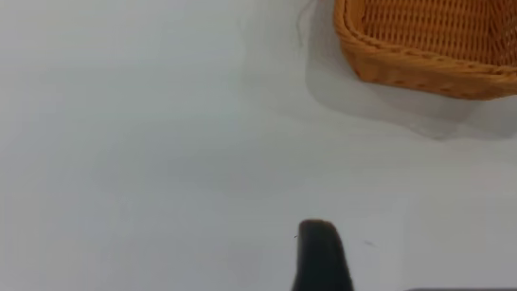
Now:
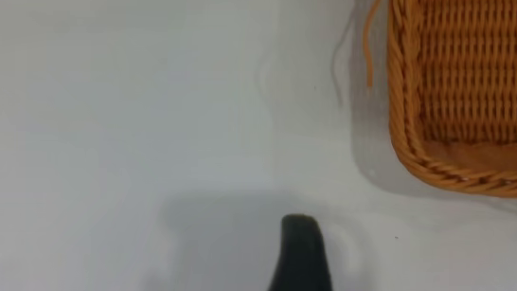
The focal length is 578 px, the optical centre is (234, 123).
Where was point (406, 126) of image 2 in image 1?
[344, 14]
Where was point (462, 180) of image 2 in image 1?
[380, 48]
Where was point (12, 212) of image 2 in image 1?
[24, 84]
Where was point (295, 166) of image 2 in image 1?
[260, 82]
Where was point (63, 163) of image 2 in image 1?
[75, 55]
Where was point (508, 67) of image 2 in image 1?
[428, 32]
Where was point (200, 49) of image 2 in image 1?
out of view
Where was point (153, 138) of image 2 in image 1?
[151, 48]
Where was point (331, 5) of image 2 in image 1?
out of view
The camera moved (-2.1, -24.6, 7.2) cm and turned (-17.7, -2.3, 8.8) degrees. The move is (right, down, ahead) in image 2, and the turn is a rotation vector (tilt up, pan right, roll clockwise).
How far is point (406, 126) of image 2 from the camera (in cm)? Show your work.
Match in image 1: (344, 14)
Lens distortion: small
With the camera's turn undone = (344, 14) rotated by (17.7, 2.3, -8.8) degrees = (348, -211)
Shift in y = -211 - 126 = -337 px
Pixels from centre = -211 - 123 = -334 px
Depth = (focal length × move down - pixels from centre × move ahead) / shift = (578 × (-24.6) - (-334) × 7.2) / (-337) = (-14218.8 - (-2404.8)) / (-337) = -11814 / (-337) = 35.1 cm
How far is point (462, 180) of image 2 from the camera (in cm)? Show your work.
Match in image 1: (380, 48)
Lens distortion: small
With the camera's turn undone = (380, 48) rotated by (17.7, 2.3, -8.8) degrees = (392, -176)
Shift in y = -176 - 180 = -356 px
Pixels from centre = -176 - 123 = -299 px
Depth = (focal length × move down - pixels from centre × move ahead) / shift = (578 × (-24.6) - (-299) × 7.2) / (-356) = (-14218.8 - (-2152.8)) / (-356) = -12066 / (-356) = 33.9 cm
